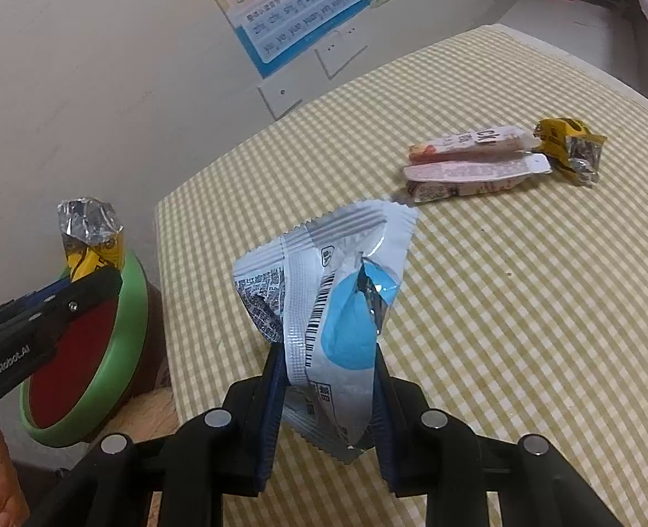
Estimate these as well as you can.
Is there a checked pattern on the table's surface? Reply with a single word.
Yes

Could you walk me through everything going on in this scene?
A black gripper holds a crumpled white and blue packet over a table with a yellowish checked covering, where two pink-and-white wrappers and a yellow one lie near the far side. At the left, another black gripper holds a yellow and silver wrapper by a red container with a green rim. Behind the table is a pale wall with white socket or switch plates and part of a printed blue-and-white sheet.

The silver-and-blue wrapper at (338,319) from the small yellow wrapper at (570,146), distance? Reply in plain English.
Roughly 215 millimetres.

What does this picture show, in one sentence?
It shows a robotic gripper grasping a white and blue packet above a checked table, with a second gripper holding a yellow wrapper near a green-rimmed container.

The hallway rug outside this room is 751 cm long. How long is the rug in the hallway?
The hallway rug is 751 cm long.

